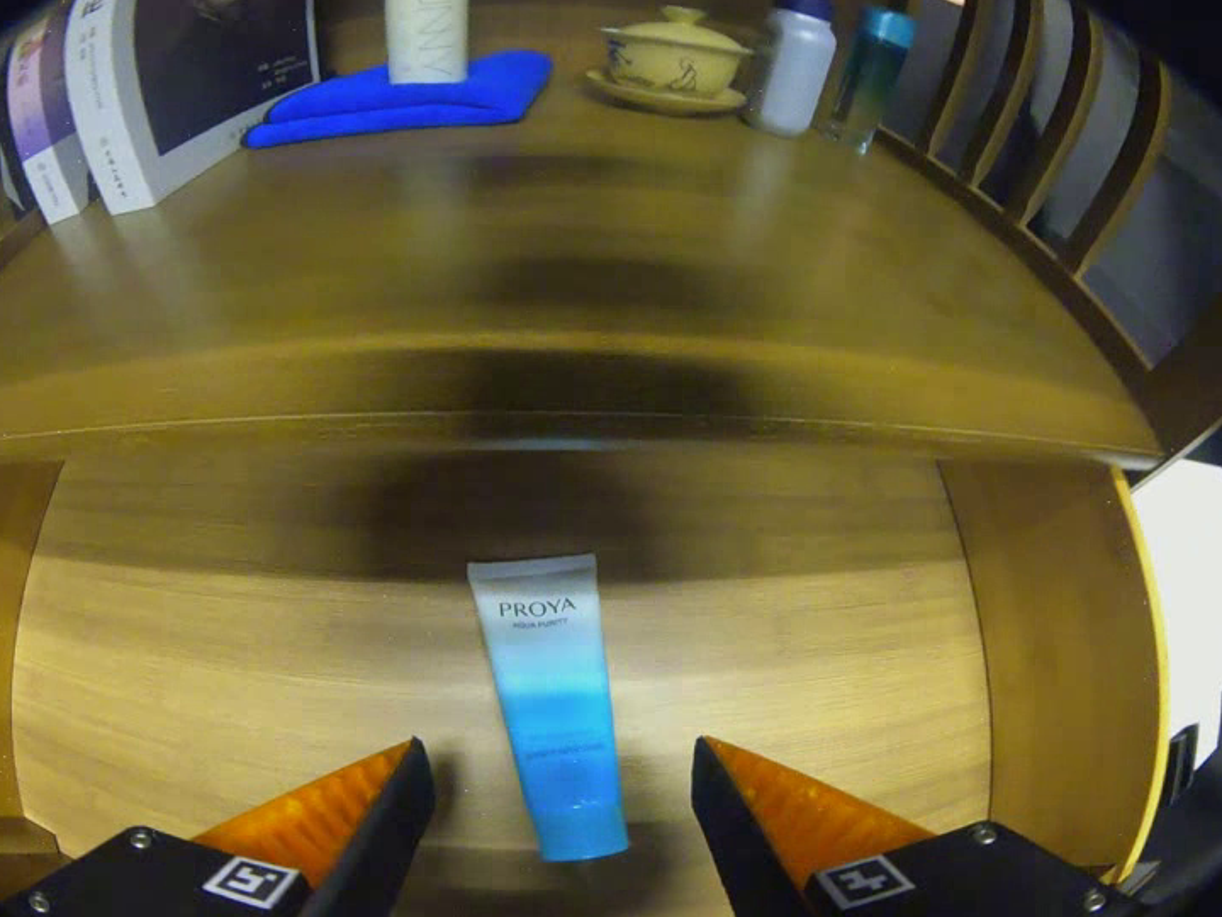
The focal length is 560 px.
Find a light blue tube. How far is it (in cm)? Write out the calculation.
Pixel: (535, 595)
Edges: (504, 714), (609, 701)
Apparent span = sqrt((609 - 504)^2 + (714 - 701)^2) = 106 px
Physical span: about 3.5 cm
Depth = focal length * physical span / apparent span = 560 * 3.5 / 106 = 18.5 cm
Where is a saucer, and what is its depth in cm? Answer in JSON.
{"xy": [671, 107], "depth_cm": 20.0}
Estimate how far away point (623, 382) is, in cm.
11.4
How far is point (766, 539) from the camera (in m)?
0.221
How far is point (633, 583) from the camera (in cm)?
21.1
